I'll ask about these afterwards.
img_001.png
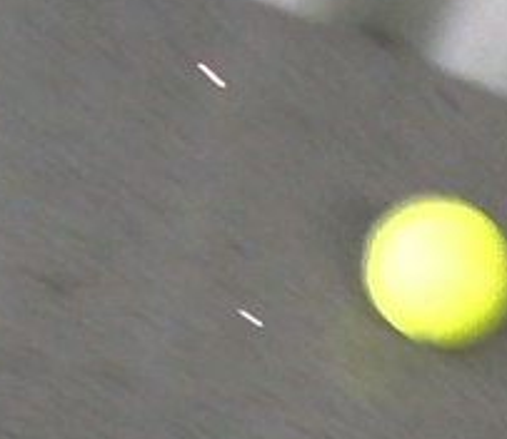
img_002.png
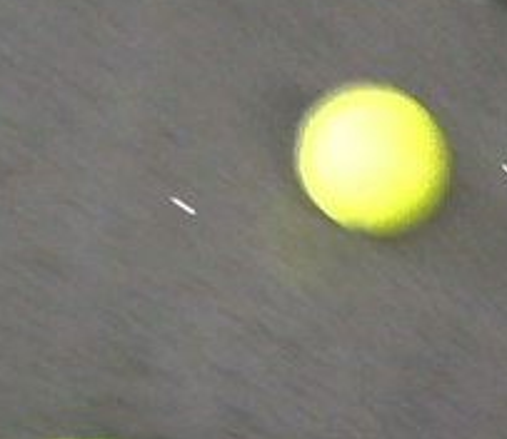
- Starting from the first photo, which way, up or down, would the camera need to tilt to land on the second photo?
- down
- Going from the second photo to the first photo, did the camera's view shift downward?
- no
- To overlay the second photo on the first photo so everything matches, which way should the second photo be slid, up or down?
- down
